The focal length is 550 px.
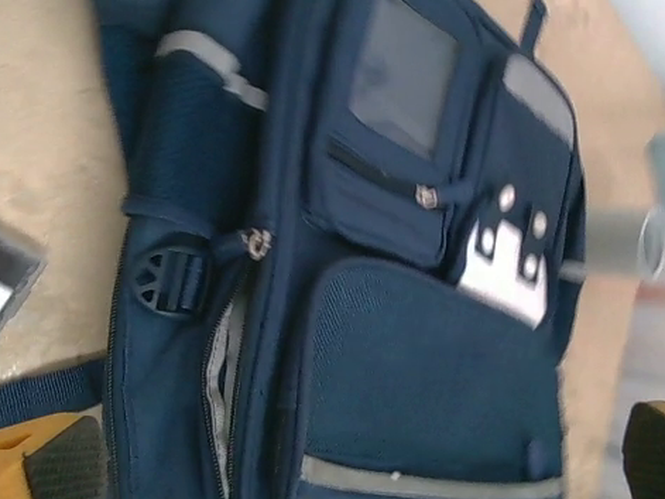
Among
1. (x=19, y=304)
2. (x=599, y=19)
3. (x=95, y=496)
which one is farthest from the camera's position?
(x=599, y=19)

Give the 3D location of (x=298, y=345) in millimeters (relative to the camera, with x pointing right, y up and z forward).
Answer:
(-14, -41, 241)

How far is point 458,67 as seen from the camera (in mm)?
344

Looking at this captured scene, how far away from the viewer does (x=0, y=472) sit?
7.3 cm

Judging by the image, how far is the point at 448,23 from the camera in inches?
13.12

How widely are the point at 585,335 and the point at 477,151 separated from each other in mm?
363

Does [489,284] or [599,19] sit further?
[599,19]

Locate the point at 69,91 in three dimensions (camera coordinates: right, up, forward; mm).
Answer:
(-121, 73, 256)

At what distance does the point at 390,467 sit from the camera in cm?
26.3

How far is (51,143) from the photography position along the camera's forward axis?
25.3 cm

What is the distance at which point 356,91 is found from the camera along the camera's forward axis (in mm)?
287

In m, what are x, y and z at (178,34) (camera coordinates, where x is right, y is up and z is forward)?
(-0.067, 0.094, 0.239)

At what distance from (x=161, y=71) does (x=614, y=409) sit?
0.746 m

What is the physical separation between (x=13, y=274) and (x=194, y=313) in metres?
0.077

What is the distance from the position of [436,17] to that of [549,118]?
140 millimetres

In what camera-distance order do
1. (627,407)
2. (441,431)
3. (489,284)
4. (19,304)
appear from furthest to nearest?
(627,407), (489,284), (441,431), (19,304)

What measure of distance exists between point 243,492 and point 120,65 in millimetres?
194

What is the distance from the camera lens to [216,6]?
0.245 metres

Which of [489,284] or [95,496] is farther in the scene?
[489,284]

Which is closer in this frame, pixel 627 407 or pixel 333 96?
pixel 333 96

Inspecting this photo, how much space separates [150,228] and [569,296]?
0.360 meters

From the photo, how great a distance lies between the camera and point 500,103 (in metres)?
0.367

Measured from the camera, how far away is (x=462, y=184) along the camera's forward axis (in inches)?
13.68
